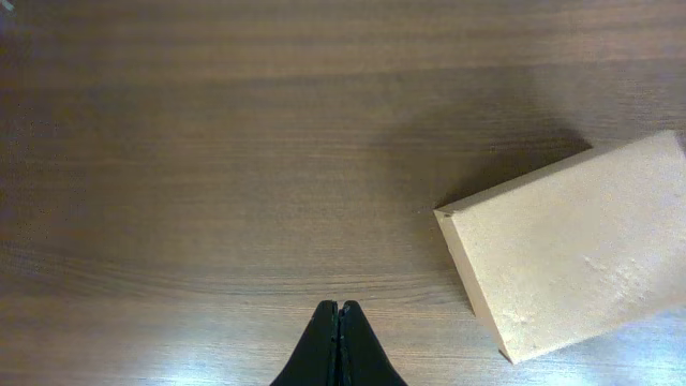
Operator: Distance between pixel x=88, y=86 and pixel x=18, y=109 please
(in meters)
Robot: 0.105 m
Operator: Distance between pixel x=569, y=47 and pixel x=654, y=301 please
(in meters)
Robot: 0.279 m
Operator: Distance between pixel x=42, y=192 and pixel x=56, y=243 please
(in meters)
Robot: 0.071 m
Operator: Are the camera and pixel x=18, y=109 separated by more than 0.9 m? (yes/no)
Robot: no
